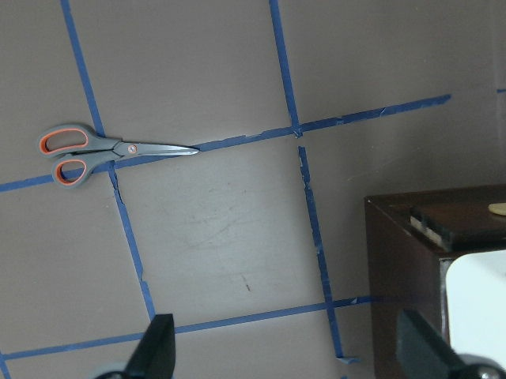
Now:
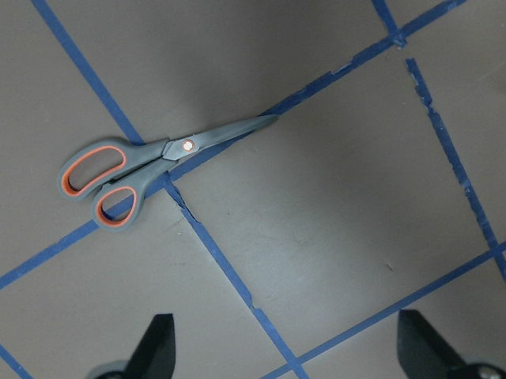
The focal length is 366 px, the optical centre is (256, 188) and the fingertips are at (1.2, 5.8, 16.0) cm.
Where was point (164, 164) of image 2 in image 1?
[112, 156]
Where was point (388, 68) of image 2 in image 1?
[285, 147]
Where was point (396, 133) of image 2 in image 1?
[279, 194]
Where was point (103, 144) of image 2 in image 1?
[77, 127]
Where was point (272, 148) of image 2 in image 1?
[190, 171]
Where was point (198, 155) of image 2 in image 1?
[138, 158]
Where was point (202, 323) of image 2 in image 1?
[101, 276]
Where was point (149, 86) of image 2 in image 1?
[121, 101]
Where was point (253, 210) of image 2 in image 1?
[163, 209]
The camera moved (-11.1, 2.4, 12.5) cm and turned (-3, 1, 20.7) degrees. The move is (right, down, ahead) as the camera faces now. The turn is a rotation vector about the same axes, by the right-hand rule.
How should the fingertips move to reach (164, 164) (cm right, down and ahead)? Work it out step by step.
Match in image 1: (112, 156)
Lens distortion: small
Corrected for the turn = (112, 156) rotated by (3, -1, -20.7) degrees = (99, 191)
Parallax in x = 99 − 164 = -65 px
Pixels from centre = 99 − 256 = -157 px
Depth = (focal length × move right − pixels from centre × move ahead) / parallax = (366 × (-11.1) − (-157) × 12.5) / (-65) = (-4062.6 − (-1962.5)) / (-65) = -2100.1 / (-65) = 32.3 cm
Right of the camera = (x − centre x) × depth / focal length = (164 − 256) × 32.3 / 366 = -8.1 cm
Down from the camera = (y − centre y) × depth / focal length = (164 − 188) × 32.3 / 366 = -2.1 cm
From the fingertips = (right, down, depth) − fingertips = (-8.1, -2.1, 32.3) − (1.2, 5.8, 16.0) = (-9.3, -7.9, 16.3) cm
If I closed now, would that point be between the fingertips? no
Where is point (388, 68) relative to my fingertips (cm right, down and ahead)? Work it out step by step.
Match in image 1: (285, 147)
Lens distortion: small
Corrected for the turn = (285, 147) rotated by (3, -1, -20.7) degrees = (259, 121)
Parallax in x = 259 − 388 = -129 px
Pixels from centre = 259 − 256 = 3 px
Depth = (focal length × move right − pixels from centre × move ahead) / parallax = (366 × (-11.1) − 3 × 12.5) / (-129) = (-4062.6 − 37.5) / (-129) = -4100.1 / (-129) = 31.8 cm
Right of the camera = (x − centre x) × depth / focal length = (388 − 256) × 31.8 / 366 = 11.5 cm
Down from the camera = (y − centre y) × depth / focal length = (68 − 188) × 31.8 / 366 = -10.4 cm
From the fingertips = (right, down, depth) − fingertips = (11.5, -10.4, 31.8) − (1.2, 5.8, 16.0) = (10.3, -16.2, 15.8) cm
If I closed now, would that point be between the fingertips? no
